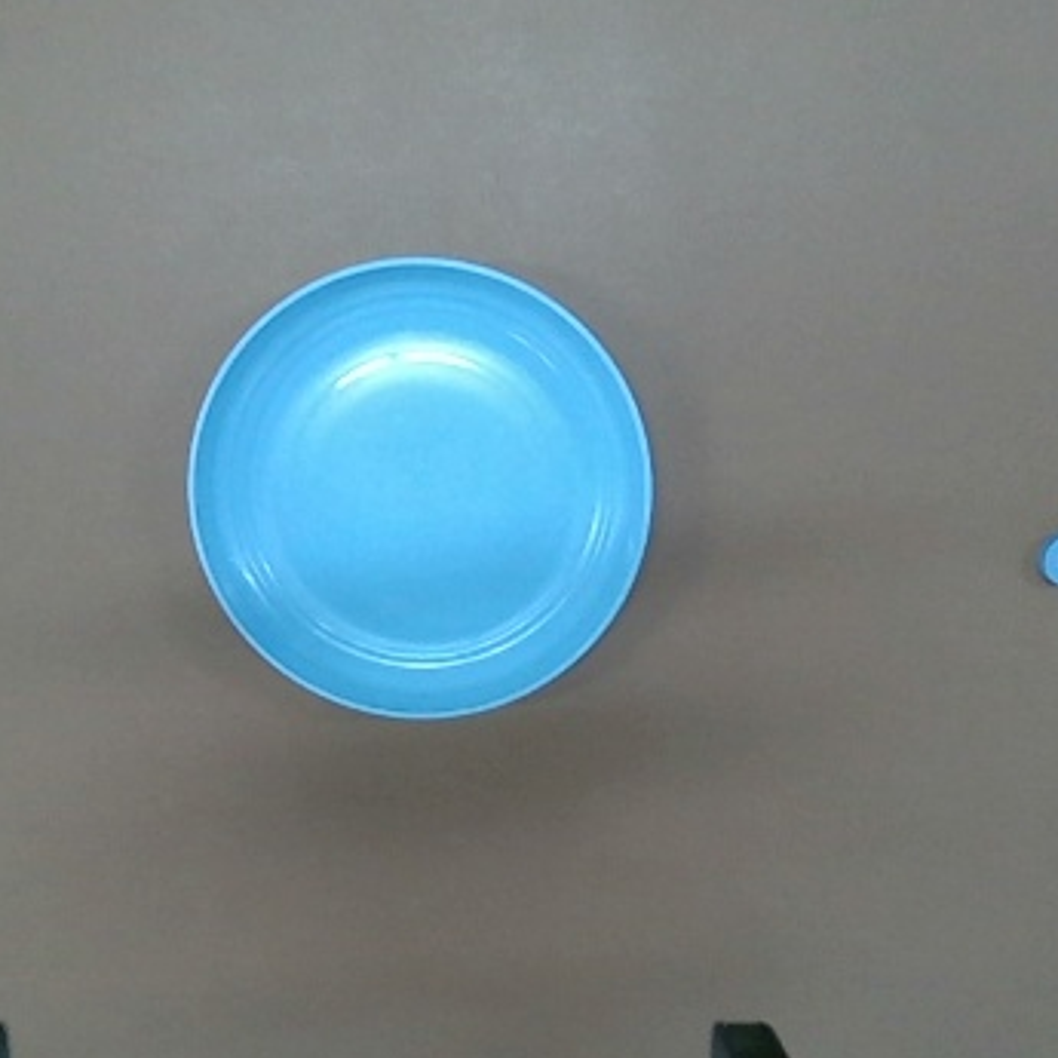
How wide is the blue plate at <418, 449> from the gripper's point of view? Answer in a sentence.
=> I'd say 19.5 centimeters.
